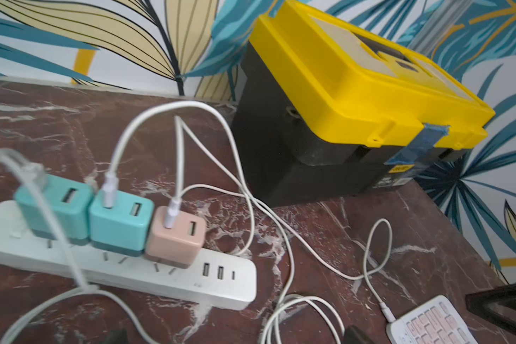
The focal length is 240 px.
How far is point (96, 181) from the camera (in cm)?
25.6
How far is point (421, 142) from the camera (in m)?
0.283
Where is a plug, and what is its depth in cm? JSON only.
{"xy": [174, 245], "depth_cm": 18.0}
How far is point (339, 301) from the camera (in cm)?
28.4
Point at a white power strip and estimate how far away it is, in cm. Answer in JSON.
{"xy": [218, 282], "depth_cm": 21.5}
